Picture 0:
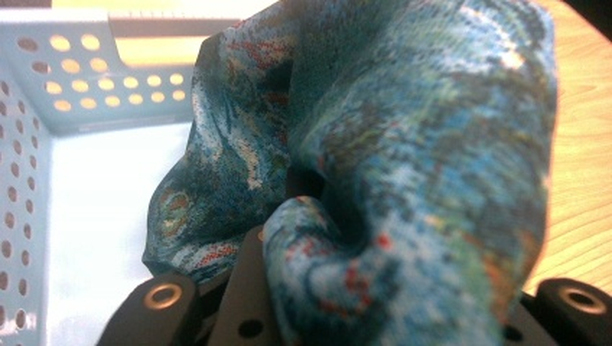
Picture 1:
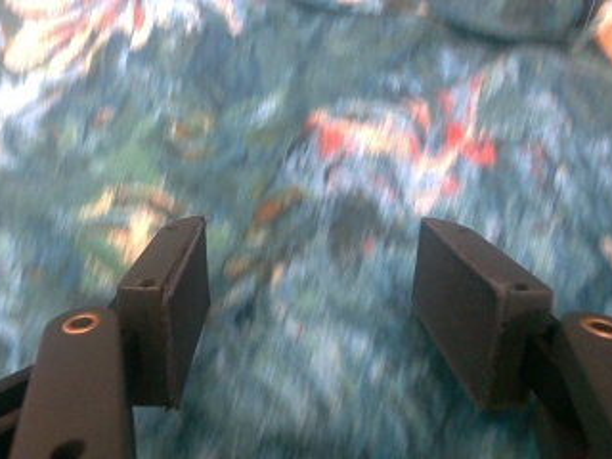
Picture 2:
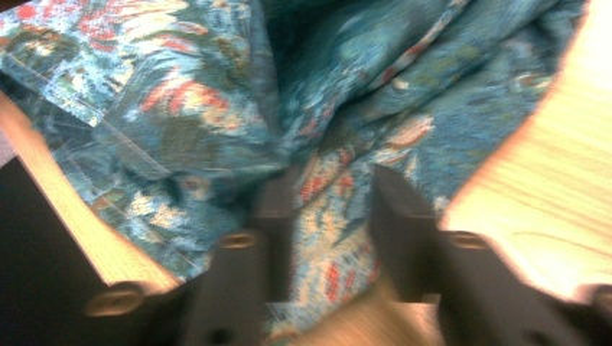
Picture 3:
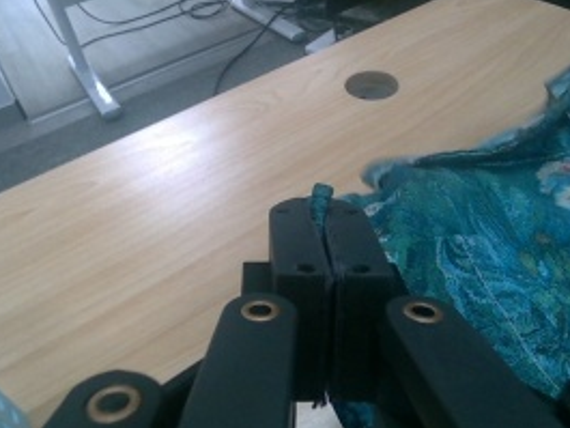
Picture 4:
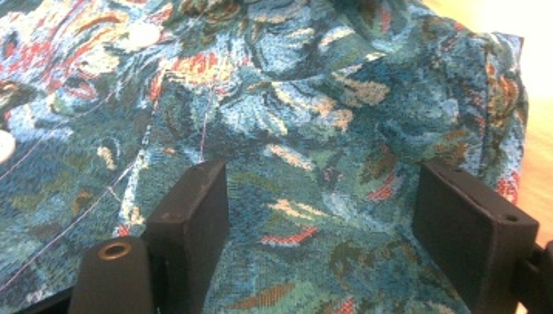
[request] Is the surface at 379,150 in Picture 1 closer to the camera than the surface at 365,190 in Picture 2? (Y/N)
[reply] N
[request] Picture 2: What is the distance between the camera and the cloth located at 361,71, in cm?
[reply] 9.6 cm
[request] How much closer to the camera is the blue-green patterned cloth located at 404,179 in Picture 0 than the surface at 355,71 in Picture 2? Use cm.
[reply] 4.3 cm
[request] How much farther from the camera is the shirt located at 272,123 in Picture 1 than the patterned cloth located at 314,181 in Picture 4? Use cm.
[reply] 4.8 cm
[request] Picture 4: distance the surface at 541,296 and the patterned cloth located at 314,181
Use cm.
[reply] 5.7 cm
